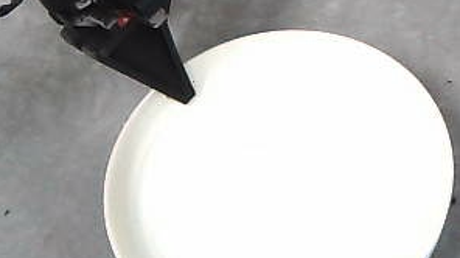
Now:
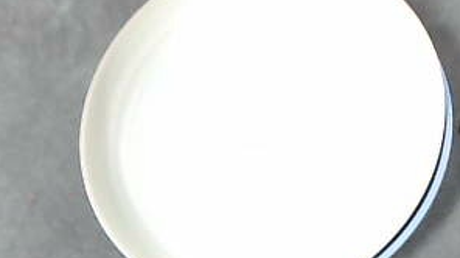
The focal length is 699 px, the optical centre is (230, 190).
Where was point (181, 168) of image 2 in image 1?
[193, 216]
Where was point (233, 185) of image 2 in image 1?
[241, 235]
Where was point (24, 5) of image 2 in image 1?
[58, 60]
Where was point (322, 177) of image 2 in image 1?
[324, 235]
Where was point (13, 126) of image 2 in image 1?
[36, 167]
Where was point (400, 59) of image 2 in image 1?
[402, 135]
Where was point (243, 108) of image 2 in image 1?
[255, 166]
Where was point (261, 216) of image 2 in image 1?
out of view
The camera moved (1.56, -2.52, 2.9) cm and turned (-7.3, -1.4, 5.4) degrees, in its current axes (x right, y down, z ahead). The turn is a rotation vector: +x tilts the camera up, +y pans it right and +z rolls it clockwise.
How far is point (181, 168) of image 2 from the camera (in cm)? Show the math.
Same point in image 1: (193, 216)
Lens distortion: small
Corrected for the turn = (193, 216) rotated by (7.3, 1.4, -5.4) degrees = (208, 129)
Parallax in y = 129 - 168 = -39 px
Pixels from centre = 129 - 190 = -61 px
Depth = (focal length · move down - pixels from centre · move ahead) / parallax = (699 · (-2.52) - (-61) · 2.9) / (-39) = (-1761.48 - (-176.9)) / (-39) = -1584.58 / (-39) = 40.6 cm
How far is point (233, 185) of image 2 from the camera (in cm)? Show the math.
Same point in image 1: (241, 235)
Lens distortion: small
Corrected for the turn = (241, 235) rotated by (7.3, 1.4, -5.4) degrees = (258, 144)
Parallax in y = 144 - 185 = -41 px
Pixels from centre = 144 - 190 = -46 px
Depth = (focal length · move down - pixels from centre · move ahead) / parallax = (699 · (-2.52) - (-46) · 2.9) / (-41) = (-1761.48 - (-133.4)) / (-41) = -1628.08 / (-41) = 39.7 cm
